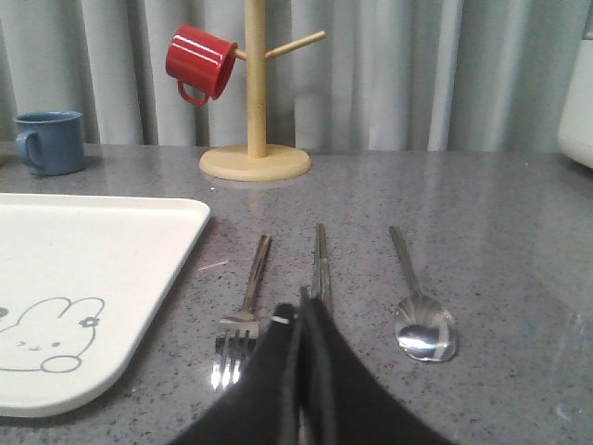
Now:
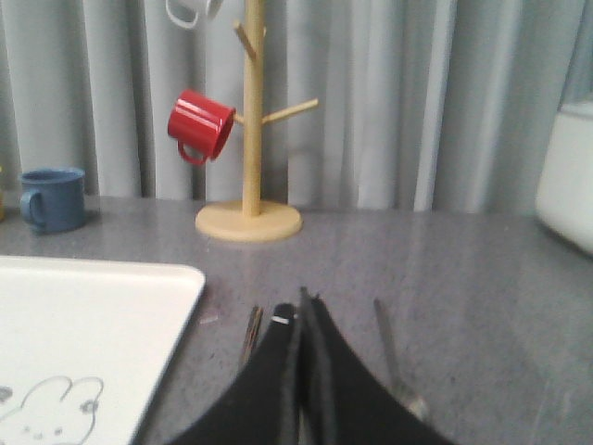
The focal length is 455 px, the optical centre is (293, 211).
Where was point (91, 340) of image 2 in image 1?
[91, 265]
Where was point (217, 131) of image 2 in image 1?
[217, 66]
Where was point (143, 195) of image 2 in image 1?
[145, 143]
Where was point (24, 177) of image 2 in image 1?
[20, 119]
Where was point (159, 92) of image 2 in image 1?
[157, 31]
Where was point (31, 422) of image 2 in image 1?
[27, 336]
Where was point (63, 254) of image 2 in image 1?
[63, 194]
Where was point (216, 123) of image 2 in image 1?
[216, 58]
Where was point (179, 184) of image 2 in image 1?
[182, 132]
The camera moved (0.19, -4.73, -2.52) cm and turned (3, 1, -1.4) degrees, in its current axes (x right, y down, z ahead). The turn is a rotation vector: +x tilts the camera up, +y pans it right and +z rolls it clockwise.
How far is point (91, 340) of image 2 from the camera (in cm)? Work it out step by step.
In image 1: (91, 265)
Lens distortion: small
Without the rotation = (91, 265) rotated by (-3, -1, 1.4) degrees = (78, 285)
Parallax in y = 285 - 340 = -55 px
Pixels from centre = 285 - 211 = 74 px
Depth = (focal length * move down - pixels from centre * move ahead) / parallax = (455 * (-4.73) - 74 * (-2.52)) / (-55) = (-2152.15 - (-186.48)) / (-55) = -1965.67 / (-55) = 35.7 cm
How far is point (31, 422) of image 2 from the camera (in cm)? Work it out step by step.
In image 1: (27, 336)
Lens distortion: small
Without the rotation = (27, 336) rotated by (-3, -1, 1.4) degrees = (9, 357)
Parallax in y = 357 - 422 = -65 px
Pixels from centre = 357 - 211 = 146 px
Depth = (focal length * move down - pixels from centre * move ahead) / parallax = (455 * (-4.73) - 146 * (-2.52)) / (-65) = (-2152.15 - (-367.92)) / (-65) = -1784.23 / (-65) = 27.4 cm
